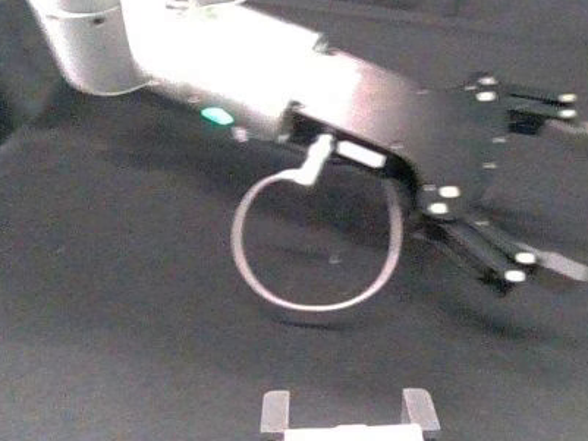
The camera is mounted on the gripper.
How much is the distance from the surface at [311, 204] to the surface at [493, 132] (inches)? Round it. Reply in plain English.
Straight-line distance, the surface at [311, 204] to the surface at [493, 132]: 6 in.
How much is the distance from the surface at [533, 364] to the surface at [527, 261] (inches)? Round it. Reply in plain English.
Straight-line distance, the surface at [533, 364] to the surface at [527, 261]: 4 in.
How much is the distance from the surface at [533, 216] to the surface at [553, 169] (inches)? Round it. Reply in plain English.
Straight-line distance, the surface at [533, 216] to the surface at [553, 169]: 3 in.
I'd like the distance from the camera to the surface at [533, 364]. Measure in inches. Round it. Answer in a sentence.
The depth of the surface at [533, 364] is 12 in.
The surface at [553, 169] is it farther from camera than the surface at [493, 132]? Answer yes or no.
Yes.
which is nearer, the surface at [533, 216] or the surface at [94, 359]
Answer in a sentence.
Between the surface at [94, 359] and the surface at [533, 216], the nearer to the camera turns out to be the surface at [94, 359].
